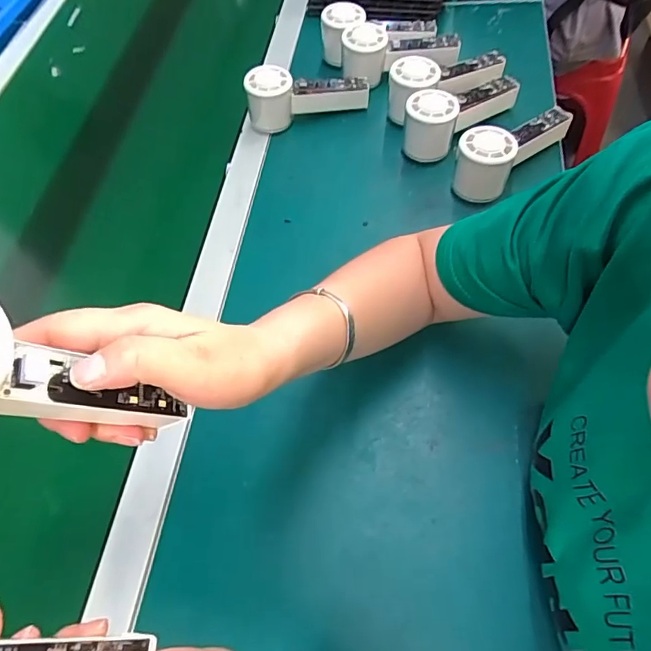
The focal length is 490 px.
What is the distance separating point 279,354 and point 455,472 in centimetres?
21.8

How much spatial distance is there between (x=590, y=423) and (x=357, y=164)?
423 mm

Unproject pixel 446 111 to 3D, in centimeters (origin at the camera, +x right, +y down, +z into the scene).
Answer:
(13.1, -23.1, 53.3)

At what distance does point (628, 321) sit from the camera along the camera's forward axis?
26.2cm

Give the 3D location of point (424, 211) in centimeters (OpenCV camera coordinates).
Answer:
(11.0, -12.7, 54.8)

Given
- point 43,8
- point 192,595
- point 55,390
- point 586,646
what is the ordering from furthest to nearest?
1. point 43,8
2. point 192,595
3. point 586,646
4. point 55,390

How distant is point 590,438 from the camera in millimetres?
280

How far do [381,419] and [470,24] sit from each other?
0.61 metres

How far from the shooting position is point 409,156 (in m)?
0.58

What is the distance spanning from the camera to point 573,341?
313mm

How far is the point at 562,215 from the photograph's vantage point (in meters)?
0.29

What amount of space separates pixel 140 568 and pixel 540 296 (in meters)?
0.37

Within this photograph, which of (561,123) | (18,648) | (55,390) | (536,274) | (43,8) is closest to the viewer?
(18,648)

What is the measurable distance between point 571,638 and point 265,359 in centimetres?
23.0

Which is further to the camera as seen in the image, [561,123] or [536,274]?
[561,123]

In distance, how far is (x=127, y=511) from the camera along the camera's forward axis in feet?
1.42

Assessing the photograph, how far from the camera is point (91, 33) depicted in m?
1.17

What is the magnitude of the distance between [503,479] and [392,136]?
0.42 meters

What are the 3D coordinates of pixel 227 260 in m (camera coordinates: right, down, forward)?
(-0.107, -0.071, 0.539)

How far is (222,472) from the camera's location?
419 millimetres

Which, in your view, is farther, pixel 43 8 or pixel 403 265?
pixel 43 8

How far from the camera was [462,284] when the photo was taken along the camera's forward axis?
360 millimetres
